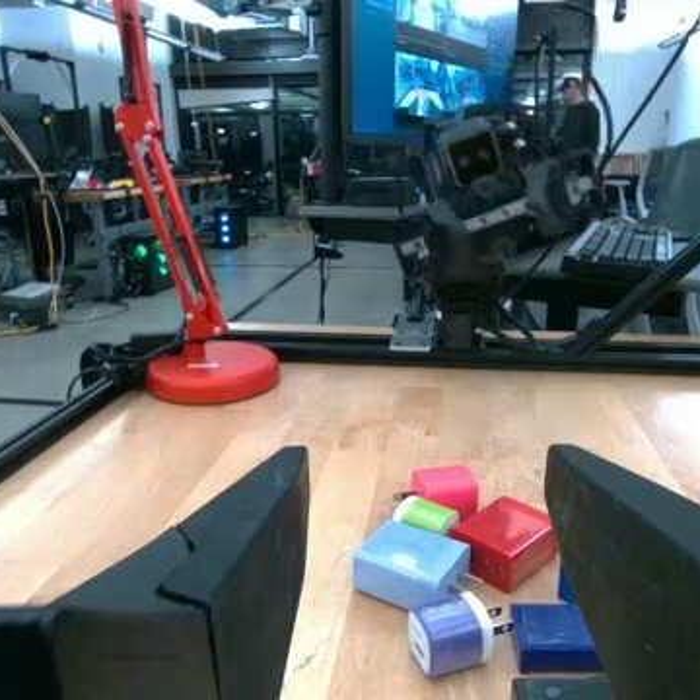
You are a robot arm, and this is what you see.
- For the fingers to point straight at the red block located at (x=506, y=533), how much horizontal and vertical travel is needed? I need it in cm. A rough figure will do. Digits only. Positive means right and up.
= (7, -18)
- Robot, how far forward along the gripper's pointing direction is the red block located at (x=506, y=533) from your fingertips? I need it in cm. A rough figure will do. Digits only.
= 23
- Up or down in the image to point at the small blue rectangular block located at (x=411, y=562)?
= down
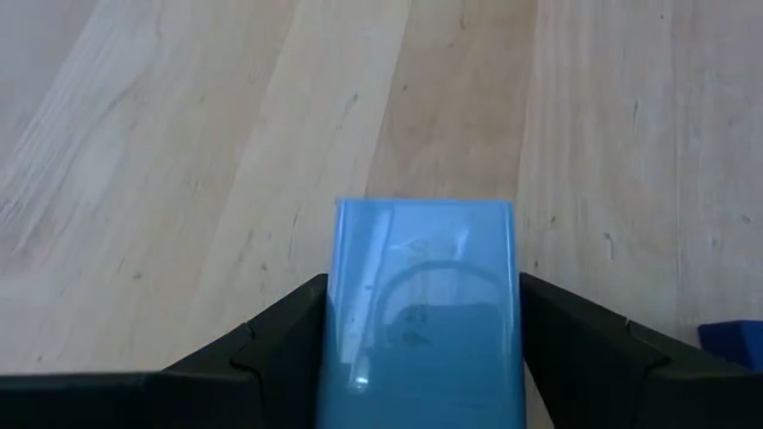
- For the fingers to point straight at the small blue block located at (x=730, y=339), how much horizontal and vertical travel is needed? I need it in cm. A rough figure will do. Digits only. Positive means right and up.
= (7, 0)
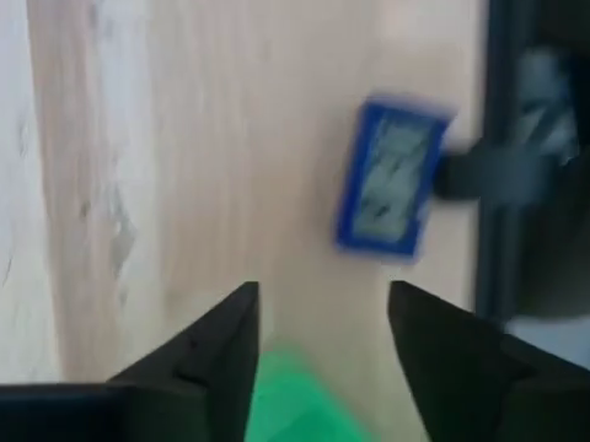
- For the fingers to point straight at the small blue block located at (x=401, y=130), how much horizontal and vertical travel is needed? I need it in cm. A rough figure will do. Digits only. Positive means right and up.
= (4, 4)
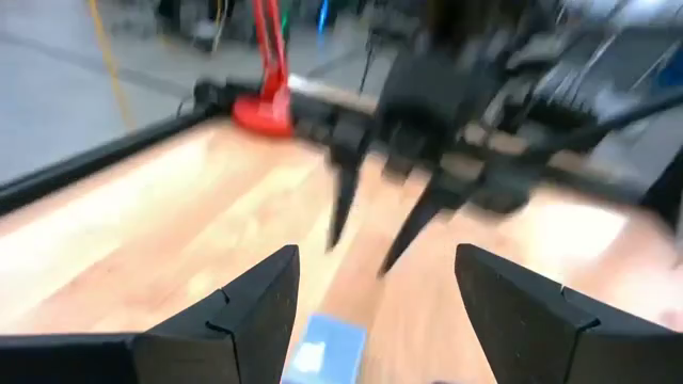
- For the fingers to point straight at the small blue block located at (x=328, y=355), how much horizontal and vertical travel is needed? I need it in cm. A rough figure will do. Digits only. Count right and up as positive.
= (-2, -12)
